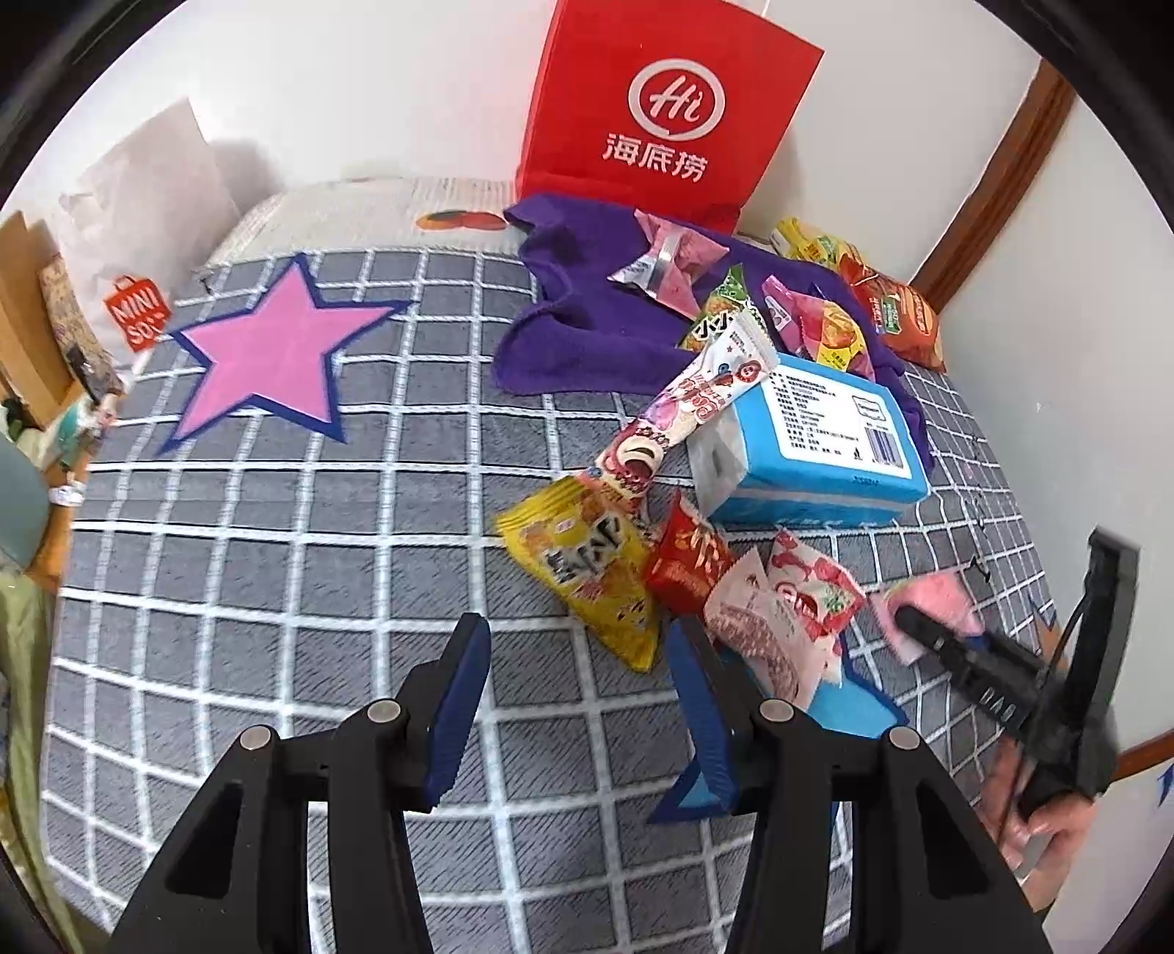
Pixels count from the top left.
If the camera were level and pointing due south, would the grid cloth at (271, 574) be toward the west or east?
east
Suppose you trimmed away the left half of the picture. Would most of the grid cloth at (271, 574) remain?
no
